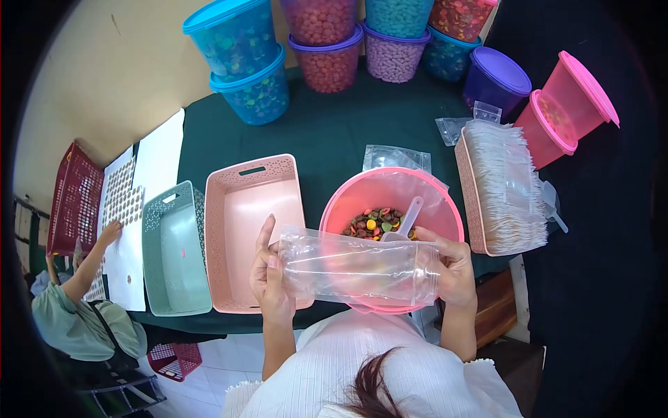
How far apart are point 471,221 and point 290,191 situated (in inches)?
17.33

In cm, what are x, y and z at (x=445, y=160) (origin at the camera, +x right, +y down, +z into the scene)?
(27.6, -10.9, 50.3)

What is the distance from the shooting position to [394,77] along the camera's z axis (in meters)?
0.569

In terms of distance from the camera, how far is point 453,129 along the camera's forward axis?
0.520 metres

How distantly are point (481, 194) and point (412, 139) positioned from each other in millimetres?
232

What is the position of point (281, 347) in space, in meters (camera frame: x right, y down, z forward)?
(-0.079, 0.199, 0.236)

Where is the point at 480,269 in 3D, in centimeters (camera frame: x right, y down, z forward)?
(36.5, 17.3, 44.4)

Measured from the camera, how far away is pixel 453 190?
1.570ft

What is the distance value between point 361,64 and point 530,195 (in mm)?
636

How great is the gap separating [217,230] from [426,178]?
45.2cm

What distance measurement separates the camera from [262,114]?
1.720ft

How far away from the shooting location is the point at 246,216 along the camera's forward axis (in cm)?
47.4

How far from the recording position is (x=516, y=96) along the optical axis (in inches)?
15.94

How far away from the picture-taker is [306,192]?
19.72 inches

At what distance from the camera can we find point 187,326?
39.2 centimetres

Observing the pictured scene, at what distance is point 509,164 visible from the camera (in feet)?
1.231

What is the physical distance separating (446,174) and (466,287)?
0.367m
